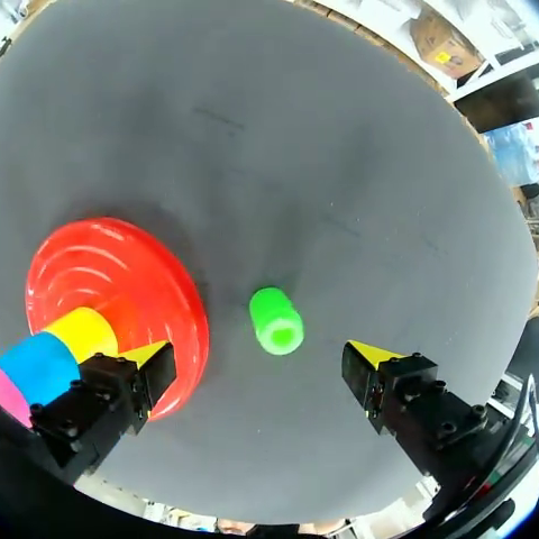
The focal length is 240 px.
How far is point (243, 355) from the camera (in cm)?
17.0
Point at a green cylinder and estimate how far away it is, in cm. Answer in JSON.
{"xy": [277, 325], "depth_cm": 11.5}
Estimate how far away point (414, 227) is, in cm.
17.6
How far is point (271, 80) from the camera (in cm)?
14.7
